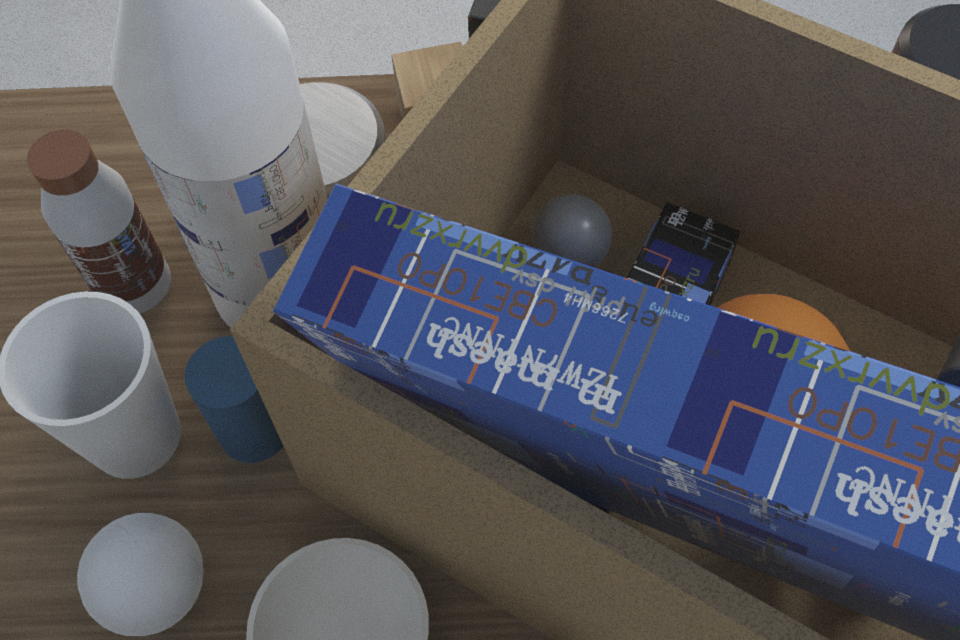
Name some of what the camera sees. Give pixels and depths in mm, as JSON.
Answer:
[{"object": "cup", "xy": [87, 375], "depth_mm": 550}]

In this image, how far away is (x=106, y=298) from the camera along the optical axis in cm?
50.6

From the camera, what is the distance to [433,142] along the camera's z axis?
1.541 feet

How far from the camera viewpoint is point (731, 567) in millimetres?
529

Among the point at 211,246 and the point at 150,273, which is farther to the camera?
the point at 150,273

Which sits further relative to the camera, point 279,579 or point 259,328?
point 279,579

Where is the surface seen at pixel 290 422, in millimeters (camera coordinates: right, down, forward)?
(-83, 45, 468)

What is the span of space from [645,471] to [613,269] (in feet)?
0.957

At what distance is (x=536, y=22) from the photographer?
51.2cm

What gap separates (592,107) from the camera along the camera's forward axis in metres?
0.595

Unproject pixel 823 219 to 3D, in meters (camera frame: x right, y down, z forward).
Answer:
(0.180, -0.053, 0.563)

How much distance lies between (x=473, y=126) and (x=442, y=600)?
230 mm

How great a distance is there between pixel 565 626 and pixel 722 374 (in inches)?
8.63

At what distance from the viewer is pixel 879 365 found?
0.967 ft

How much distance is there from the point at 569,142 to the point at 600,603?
0.301 m

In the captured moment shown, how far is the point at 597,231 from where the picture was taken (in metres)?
0.581

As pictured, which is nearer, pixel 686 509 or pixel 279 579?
pixel 686 509

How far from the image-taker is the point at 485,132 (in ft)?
1.708
